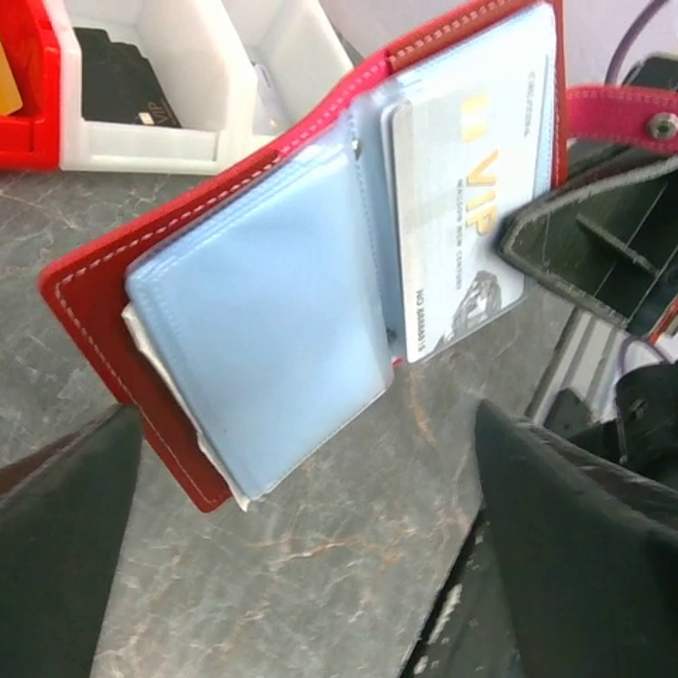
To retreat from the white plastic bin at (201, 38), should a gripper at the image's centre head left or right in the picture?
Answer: Right.
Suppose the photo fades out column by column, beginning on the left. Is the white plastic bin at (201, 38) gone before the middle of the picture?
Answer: Yes.
